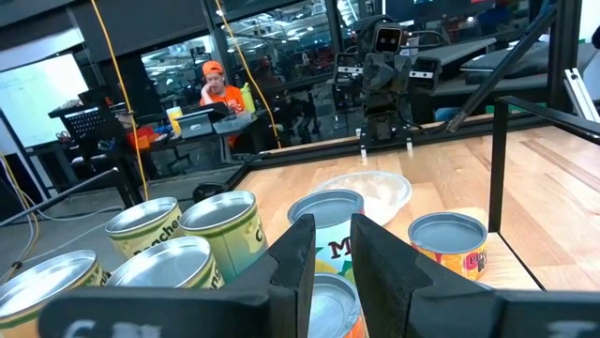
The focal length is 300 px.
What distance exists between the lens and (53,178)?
361.6 centimetres

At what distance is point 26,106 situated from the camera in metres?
3.484

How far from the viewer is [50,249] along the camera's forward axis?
3.006m

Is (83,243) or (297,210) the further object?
(83,243)

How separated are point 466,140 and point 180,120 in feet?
6.343

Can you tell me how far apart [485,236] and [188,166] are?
4.109 meters

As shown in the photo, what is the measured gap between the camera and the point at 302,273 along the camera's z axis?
6.5cm

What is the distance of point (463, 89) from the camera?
34.89 inches

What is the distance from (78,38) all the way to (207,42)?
1.348 metres

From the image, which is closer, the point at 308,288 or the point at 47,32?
the point at 308,288

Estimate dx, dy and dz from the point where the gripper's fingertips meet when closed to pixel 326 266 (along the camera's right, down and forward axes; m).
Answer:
(0.009, 0.055, 0.128)

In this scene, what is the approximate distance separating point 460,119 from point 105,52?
368.8 cm

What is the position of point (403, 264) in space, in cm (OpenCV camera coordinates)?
(2.3, 2.1, 6.8)

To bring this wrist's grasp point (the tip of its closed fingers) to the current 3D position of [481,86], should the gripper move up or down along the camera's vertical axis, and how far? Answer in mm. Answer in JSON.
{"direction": "up", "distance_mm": 206}

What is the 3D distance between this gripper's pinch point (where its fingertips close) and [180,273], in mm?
132

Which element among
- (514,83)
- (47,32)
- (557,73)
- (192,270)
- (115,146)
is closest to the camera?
(192,270)

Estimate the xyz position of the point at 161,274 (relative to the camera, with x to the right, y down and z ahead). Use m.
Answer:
(-0.094, 0.069, 0.201)

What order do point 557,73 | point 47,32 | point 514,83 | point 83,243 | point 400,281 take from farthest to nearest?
1. point 47,32
2. point 83,243
3. point 514,83
4. point 557,73
5. point 400,281

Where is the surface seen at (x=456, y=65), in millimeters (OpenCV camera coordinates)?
(523, -362, 1027)

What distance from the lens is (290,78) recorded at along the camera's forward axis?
3.459m

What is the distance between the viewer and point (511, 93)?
0.795 m

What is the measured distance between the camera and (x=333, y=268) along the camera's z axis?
0.780ft

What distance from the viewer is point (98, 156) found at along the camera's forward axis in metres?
2.328

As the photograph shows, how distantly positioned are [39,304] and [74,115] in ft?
8.640

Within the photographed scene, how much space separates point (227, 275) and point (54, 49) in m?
4.275

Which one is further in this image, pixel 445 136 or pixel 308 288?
pixel 445 136

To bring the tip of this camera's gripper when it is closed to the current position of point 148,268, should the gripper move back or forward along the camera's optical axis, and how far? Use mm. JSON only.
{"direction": "forward", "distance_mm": 101}
